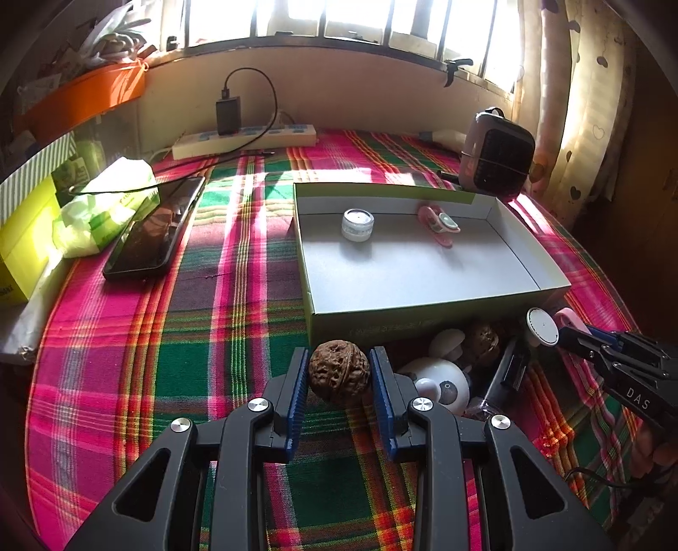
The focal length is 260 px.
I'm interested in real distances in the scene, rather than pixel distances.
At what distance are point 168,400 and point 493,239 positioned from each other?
0.334m

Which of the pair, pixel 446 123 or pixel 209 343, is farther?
pixel 446 123

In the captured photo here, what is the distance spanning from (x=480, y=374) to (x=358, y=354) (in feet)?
0.300

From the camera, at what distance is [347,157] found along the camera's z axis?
377mm

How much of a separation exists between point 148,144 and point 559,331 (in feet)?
2.358

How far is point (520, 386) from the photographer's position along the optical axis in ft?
0.397

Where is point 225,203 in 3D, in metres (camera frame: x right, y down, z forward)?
(-0.121, -0.090, 0.249)

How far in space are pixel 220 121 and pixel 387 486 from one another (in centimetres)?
50.2

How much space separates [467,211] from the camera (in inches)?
10.74

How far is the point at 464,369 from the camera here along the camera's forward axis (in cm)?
14.1

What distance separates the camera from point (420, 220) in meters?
0.255

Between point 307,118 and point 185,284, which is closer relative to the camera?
point 185,284

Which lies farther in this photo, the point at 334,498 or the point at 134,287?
the point at 134,287

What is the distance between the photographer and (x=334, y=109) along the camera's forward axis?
46.4 centimetres

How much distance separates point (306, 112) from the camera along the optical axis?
1.495 ft

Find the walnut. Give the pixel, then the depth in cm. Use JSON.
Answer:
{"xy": [339, 372], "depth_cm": 10.3}

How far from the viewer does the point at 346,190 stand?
9.14 inches

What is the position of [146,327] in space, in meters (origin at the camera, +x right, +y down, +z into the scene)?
(-0.135, 0.027, 0.145)
